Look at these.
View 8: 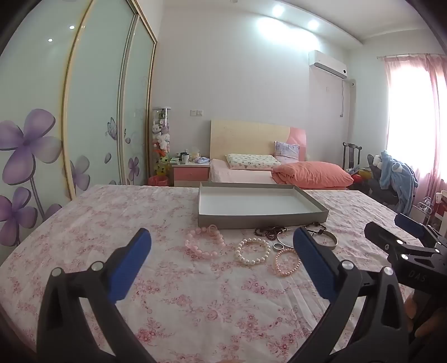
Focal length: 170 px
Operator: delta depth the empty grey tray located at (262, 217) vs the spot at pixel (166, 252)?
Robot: 83 millimeters
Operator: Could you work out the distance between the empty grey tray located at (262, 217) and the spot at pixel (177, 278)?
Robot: 215 millimeters
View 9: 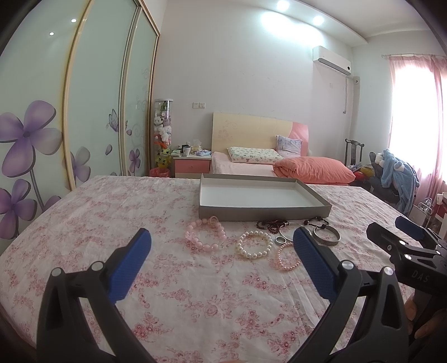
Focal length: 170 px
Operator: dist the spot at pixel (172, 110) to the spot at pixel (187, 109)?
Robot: 213 millimeters
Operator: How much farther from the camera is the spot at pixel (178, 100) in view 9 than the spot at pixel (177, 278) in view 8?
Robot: 1901 millimeters
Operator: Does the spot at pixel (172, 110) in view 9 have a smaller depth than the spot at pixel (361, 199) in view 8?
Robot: nope
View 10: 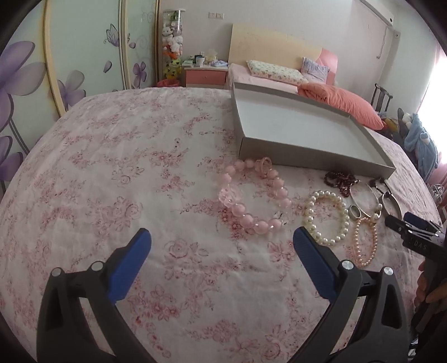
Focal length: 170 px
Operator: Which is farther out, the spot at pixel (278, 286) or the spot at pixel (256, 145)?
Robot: the spot at pixel (256, 145)
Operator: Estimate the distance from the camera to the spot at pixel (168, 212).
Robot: 150 millimeters
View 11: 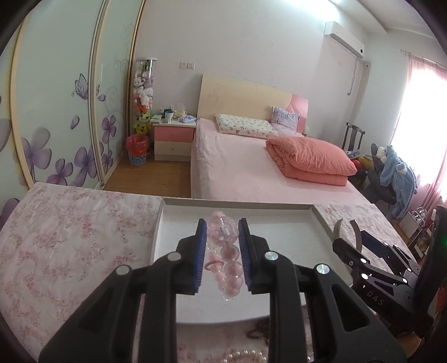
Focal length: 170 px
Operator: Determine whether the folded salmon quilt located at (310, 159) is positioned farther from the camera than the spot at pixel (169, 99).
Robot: nope
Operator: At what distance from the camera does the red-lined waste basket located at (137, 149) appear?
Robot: 1645 millimeters
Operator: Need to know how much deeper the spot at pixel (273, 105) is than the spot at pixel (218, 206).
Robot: 1681 millimeters
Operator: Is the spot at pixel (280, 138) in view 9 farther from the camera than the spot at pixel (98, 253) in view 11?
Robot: yep
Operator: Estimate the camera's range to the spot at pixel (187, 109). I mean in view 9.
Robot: 2179 millimeters
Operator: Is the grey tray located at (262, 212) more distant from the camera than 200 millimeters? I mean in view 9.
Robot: yep
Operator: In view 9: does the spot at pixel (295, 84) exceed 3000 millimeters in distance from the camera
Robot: nope
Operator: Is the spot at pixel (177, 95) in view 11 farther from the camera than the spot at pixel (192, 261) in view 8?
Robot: yep
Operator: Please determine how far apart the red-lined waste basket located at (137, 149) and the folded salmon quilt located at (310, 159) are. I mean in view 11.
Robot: 1635 millimeters
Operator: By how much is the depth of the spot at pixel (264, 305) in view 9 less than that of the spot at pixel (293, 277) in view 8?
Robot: 56 millimeters
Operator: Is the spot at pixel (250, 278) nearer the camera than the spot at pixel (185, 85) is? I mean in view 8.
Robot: yep
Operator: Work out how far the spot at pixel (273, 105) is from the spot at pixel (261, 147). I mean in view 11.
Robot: 867 millimeters
